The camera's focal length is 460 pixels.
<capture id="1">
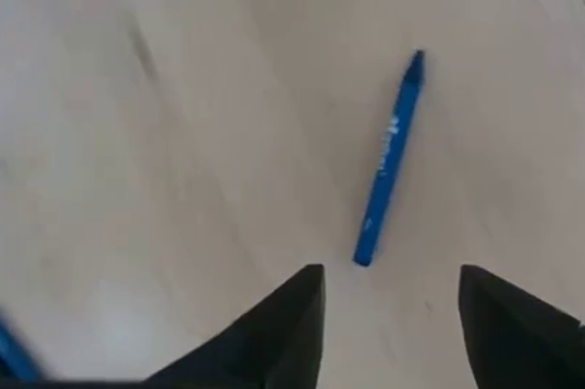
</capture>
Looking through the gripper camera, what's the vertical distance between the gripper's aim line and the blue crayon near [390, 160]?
0.8 cm up
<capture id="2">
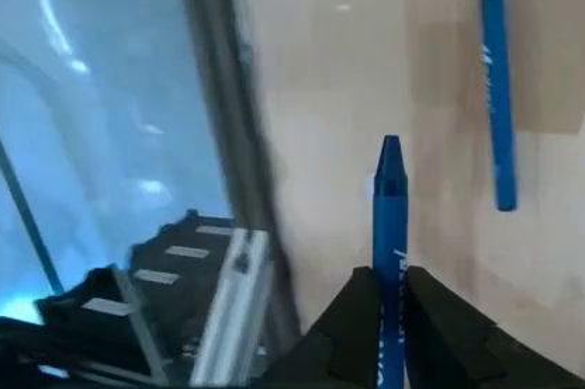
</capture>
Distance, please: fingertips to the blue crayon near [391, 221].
2.0 cm
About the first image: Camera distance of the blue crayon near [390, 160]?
18.4 cm
